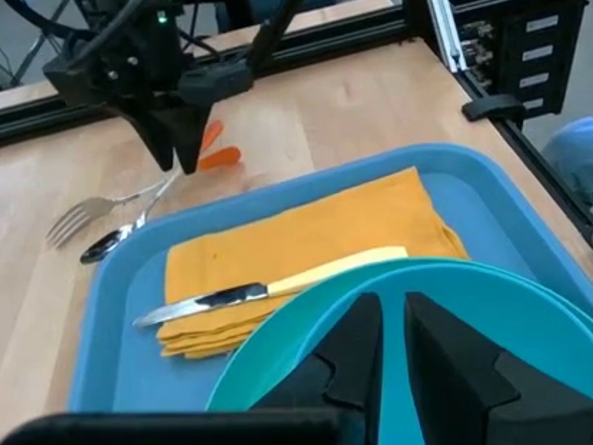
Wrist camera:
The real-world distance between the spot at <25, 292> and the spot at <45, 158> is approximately 8.8 inches.
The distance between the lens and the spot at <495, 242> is 13.4 inches.
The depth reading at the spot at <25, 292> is 17.0 inches.
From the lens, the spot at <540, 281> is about 11.8 inches away.
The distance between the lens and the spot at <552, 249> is 11.3 inches.
